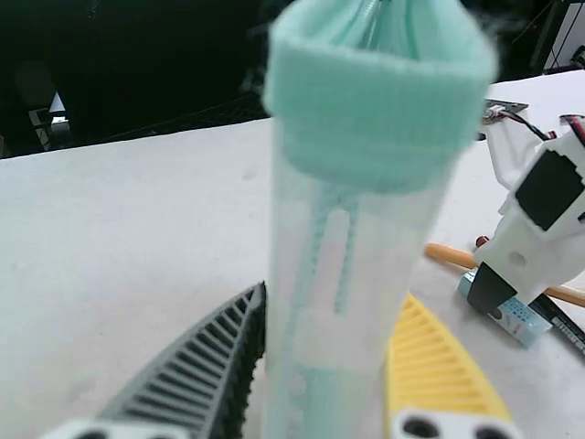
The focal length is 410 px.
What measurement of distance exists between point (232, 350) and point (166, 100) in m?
0.686

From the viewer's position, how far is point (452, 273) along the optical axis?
0.321m

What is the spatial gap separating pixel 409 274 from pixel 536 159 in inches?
4.97

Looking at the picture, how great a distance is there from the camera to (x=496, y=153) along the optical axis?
231 millimetres

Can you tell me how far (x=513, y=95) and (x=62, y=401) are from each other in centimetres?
62.5

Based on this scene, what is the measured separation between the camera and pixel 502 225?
23.0 centimetres

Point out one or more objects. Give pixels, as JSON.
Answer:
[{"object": "pouch", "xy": [366, 183]}]

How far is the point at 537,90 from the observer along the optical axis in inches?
23.49

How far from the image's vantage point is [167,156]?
0.454m

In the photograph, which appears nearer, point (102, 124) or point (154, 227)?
point (154, 227)

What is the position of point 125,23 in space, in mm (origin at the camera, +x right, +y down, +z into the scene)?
(-240, -284, 599)

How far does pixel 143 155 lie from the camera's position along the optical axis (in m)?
0.457

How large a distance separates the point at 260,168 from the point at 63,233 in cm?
19.4

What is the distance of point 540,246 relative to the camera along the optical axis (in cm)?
21.4

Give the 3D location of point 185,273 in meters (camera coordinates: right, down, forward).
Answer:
(-0.084, 0.041, 0.324)

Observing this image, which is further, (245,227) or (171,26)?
(171,26)

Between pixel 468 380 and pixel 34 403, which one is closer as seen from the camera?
pixel 468 380

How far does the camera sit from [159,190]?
0.408 meters
